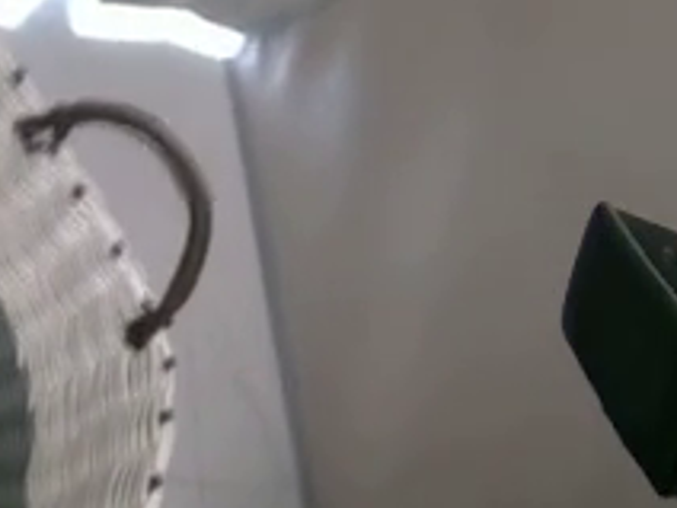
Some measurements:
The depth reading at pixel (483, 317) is 1102mm.
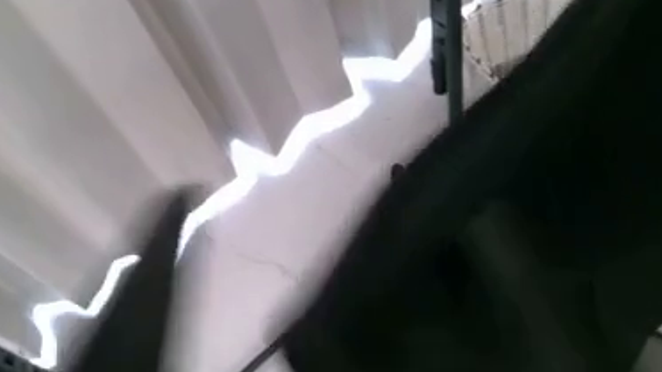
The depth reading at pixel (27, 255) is 1125mm.
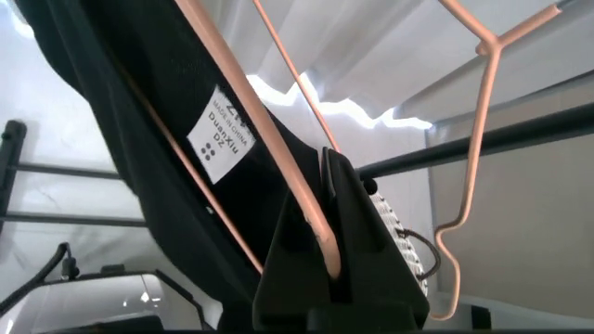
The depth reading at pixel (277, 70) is 1018mm.
